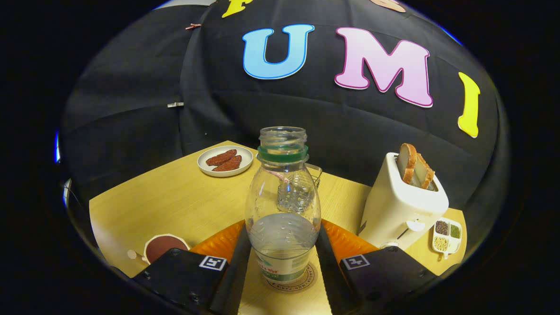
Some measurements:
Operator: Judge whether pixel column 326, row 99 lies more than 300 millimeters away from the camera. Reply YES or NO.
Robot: YES.
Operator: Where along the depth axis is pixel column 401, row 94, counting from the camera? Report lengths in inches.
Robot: Roughly 13.2 inches.
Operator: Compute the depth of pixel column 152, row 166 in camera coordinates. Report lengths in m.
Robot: Roughly 0.726 meters.
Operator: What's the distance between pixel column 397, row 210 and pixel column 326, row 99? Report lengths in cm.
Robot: Roughly 44.1 centimeters.
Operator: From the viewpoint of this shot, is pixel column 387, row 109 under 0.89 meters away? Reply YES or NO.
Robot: YES.
